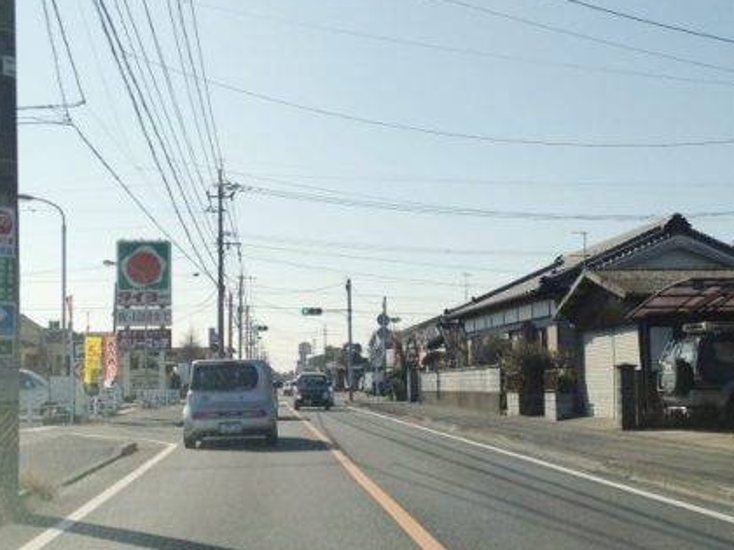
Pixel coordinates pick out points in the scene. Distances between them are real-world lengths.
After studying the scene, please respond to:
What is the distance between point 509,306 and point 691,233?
898cm

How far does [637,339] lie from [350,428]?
846 cm

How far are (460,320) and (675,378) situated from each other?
1199 inches

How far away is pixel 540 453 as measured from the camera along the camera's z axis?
20090mm

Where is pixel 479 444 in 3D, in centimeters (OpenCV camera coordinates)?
(247, 372, 2312)

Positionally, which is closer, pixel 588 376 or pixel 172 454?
pixel 172 454

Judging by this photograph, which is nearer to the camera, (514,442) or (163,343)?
(514,442)

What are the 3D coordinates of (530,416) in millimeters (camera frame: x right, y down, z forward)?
(5315, 4609, 34251)

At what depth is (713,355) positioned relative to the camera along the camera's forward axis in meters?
22.1

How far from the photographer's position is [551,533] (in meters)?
10.2

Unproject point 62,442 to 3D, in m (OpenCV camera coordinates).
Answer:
(-7.10, 3.91, 24.74)

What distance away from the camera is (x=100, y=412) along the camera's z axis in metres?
42.9

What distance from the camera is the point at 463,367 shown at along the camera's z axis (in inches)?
1856

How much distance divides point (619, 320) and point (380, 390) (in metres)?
45.8

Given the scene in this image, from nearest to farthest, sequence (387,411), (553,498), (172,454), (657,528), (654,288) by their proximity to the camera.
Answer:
(657,528)
(553,498)
(172,454)
(654,288)
(387,411)

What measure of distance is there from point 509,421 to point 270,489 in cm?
1744

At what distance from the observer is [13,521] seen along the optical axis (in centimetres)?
1193

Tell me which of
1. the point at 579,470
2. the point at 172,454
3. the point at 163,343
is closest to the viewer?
the point at 579,470

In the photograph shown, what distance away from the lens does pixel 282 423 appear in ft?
114

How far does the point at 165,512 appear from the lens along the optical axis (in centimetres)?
1228

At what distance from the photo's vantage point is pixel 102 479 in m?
16.6

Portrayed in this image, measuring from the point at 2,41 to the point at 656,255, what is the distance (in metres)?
27.2

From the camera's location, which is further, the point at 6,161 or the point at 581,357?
the point at 581,357
